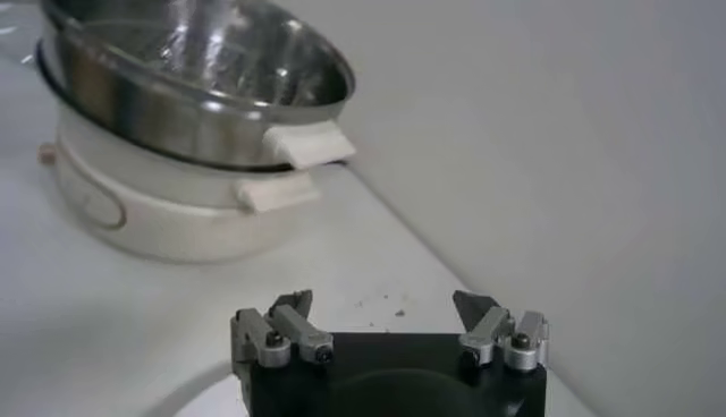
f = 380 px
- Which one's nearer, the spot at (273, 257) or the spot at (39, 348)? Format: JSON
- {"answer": "spot at (39, 348)"}
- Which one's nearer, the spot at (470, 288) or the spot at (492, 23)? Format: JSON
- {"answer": "spot at (492, 23)"}
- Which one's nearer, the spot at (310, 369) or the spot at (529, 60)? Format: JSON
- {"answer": "spot at (310, 369)"}
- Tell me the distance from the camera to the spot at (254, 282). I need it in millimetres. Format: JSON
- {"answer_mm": 435}
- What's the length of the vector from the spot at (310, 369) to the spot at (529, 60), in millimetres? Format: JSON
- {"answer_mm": 479}
